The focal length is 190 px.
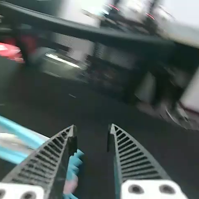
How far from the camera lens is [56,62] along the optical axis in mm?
618

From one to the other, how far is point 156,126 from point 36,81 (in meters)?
0.341

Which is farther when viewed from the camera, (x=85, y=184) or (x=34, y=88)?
(x=34, y=88)

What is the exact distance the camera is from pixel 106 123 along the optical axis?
17.50 inches

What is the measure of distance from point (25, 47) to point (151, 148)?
0.451 m

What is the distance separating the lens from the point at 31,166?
0.088 m

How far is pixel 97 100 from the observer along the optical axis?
50.3 centimetres

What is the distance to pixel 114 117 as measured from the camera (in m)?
0.463

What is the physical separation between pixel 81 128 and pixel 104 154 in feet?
0.259

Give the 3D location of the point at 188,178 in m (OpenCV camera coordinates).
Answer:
(0.169, 0.151, 0.369)

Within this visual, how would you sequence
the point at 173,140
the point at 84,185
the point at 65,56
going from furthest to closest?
the point at 65,56, the point at 173,140, the point at 84,185

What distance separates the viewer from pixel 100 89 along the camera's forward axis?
54.5cm

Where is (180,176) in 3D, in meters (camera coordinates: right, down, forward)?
(0.155, 0.148, 0.369)

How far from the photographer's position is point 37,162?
90 mm

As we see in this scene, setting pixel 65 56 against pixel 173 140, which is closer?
pixel 173 140

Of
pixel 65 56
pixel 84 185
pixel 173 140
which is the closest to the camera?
pixel 84 185

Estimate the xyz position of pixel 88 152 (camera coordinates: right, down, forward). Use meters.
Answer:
(-0.022, 0.106, 0.376)

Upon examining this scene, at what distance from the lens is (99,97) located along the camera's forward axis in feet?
1.692

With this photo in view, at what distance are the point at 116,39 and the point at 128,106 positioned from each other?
6.88 inches

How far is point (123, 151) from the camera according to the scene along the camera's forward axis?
10.0 centimetres

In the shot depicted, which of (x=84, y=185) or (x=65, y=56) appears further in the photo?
(x=65, y=56)

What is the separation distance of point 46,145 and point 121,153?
41mm

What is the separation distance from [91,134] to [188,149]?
0.215 metres
